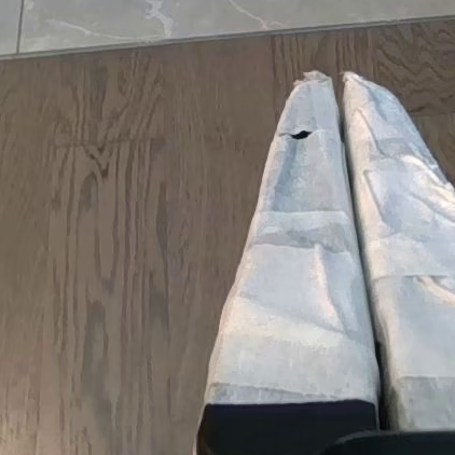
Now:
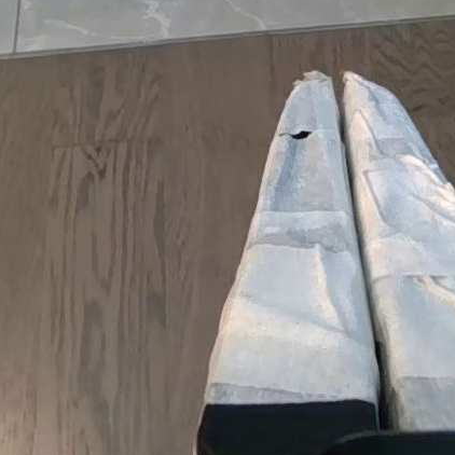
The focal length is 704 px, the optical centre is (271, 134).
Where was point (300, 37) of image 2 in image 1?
[303, 37]
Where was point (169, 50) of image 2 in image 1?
[172, 50]
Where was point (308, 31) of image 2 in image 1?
[311, 31]
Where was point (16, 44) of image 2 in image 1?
[19, 44]
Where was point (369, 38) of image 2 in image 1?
[371, 38]
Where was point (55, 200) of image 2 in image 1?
[58, 200]
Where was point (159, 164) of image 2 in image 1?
[161, 164]
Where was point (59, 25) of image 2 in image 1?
[62, 25]
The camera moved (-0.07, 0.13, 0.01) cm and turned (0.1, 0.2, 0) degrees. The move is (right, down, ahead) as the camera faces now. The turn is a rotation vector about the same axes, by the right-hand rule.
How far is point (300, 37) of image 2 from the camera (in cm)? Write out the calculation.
Same point in image 1: (303, 37)
Lens distortion: small
With the camera's turn undone = (303, 37) rotated by (-0.1, -0.2, 0) degrees = (301, 38)
Disparity in x = 301 - 300 = 1 px, too small to triangulate
Depth by eye: about 86.8 cm
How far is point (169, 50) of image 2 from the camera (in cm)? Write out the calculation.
Same point in image 1: (172, 50)
Lens distortion: small
With the camera's turn undone = (172, 50) rotated by (-0.1, -0.2, 0) degrees = (170, 51)
Disparity in x = 170 - 169 = 1 px, too small to triangulate
Depth by eye: about 86.5 cm
